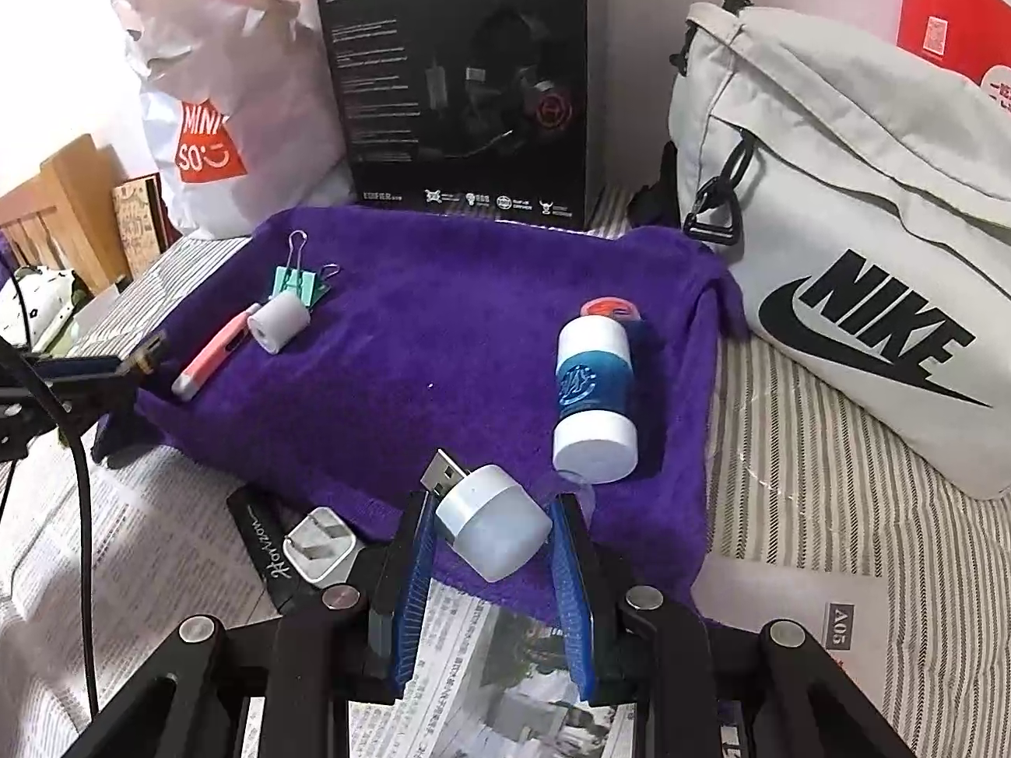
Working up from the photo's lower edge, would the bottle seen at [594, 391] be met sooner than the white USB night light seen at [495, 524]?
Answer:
no
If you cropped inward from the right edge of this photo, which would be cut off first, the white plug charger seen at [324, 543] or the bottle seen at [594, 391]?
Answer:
the bottle
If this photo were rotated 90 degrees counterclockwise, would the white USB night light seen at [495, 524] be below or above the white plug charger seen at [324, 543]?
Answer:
above
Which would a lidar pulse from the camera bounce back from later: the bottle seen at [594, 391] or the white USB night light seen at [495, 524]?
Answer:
the bottle
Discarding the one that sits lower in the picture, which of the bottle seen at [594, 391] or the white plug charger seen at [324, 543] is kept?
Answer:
the bottle
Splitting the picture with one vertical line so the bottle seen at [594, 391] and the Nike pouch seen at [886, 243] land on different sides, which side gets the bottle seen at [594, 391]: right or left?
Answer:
left
